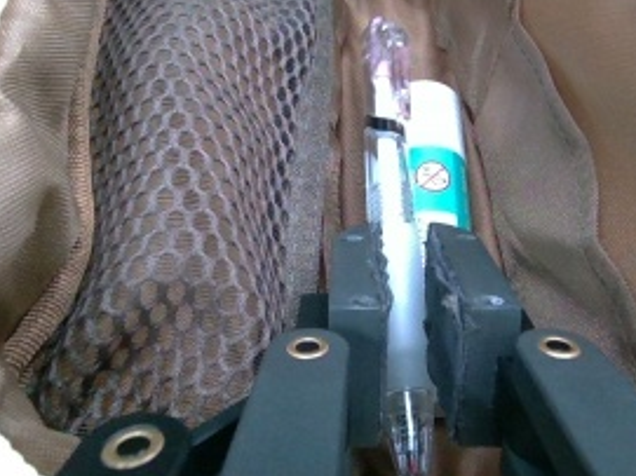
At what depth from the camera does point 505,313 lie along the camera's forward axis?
2.69 inches

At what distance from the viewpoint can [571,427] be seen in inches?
1.99

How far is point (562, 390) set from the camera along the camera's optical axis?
0.183 ft

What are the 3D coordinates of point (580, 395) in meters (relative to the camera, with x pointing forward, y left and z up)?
(0.055, -0.030, -0.018)

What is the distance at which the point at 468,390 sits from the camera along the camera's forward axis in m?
0.072

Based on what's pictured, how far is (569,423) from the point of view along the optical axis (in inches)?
2.01

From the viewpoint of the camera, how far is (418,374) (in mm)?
85

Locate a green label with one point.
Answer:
[437, 167]

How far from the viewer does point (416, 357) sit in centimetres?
8.6

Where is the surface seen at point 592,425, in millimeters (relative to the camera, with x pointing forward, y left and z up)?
(50, -28, -19)

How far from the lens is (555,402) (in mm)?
54

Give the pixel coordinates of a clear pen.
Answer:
(388, 247)

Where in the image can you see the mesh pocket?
(191, 191)
